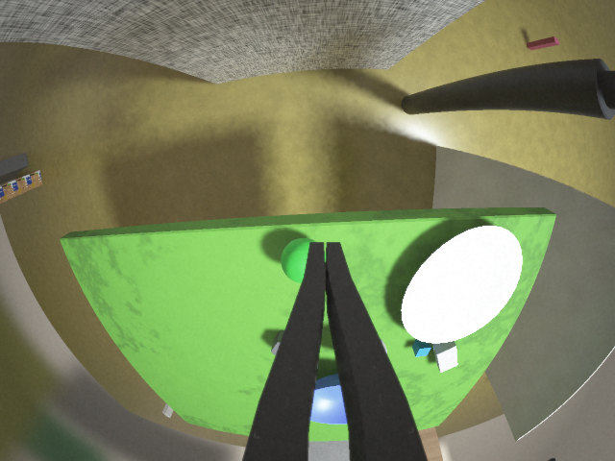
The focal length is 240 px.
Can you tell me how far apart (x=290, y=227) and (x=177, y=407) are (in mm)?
619

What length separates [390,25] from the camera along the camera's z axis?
0.404m

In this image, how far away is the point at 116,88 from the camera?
87.1 cm

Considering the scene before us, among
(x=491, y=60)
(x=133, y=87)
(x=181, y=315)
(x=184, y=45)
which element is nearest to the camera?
(x=181, y=315)

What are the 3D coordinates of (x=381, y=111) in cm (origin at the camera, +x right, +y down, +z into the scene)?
(32.4, -51.7, 92.2)

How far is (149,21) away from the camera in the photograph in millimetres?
252

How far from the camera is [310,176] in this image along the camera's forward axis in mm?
1060

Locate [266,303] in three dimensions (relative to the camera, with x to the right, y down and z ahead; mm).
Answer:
(-46, 82, 256)

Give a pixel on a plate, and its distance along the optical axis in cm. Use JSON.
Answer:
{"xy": [462, 285], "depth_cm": 23.2}

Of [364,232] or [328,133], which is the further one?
[328,133]

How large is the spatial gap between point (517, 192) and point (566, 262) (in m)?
0.248

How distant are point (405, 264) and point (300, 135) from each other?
89.1 cm

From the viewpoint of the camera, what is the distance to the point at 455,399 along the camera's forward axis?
36.7cm

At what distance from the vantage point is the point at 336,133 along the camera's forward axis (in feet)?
3.197

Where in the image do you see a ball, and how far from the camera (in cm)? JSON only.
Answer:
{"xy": [296, 258], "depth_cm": 18.8}

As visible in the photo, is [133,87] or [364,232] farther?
[133,87]

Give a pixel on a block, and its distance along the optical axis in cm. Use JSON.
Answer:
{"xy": [421, 348], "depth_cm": 25.9}

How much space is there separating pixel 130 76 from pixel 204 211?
902 mm

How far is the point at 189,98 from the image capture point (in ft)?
3.018

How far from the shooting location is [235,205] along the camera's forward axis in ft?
3.716
